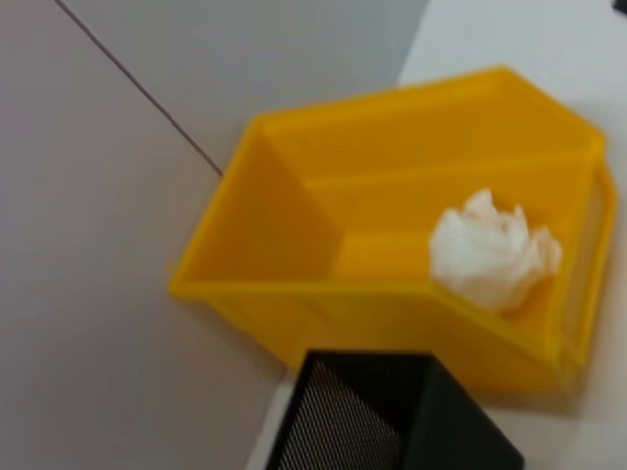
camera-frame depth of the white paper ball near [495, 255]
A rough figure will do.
17 inches
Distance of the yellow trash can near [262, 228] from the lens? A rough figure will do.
20 inches
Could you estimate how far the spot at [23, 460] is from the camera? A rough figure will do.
15 inches
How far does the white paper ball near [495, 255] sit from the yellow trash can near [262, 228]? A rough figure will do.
6 inches
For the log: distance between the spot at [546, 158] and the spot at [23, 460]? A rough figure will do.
13 inches
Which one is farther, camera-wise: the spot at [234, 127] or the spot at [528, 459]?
the spot at [234, 127]
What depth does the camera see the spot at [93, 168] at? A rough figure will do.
17 inches
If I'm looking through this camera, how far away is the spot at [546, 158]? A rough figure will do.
17 inches
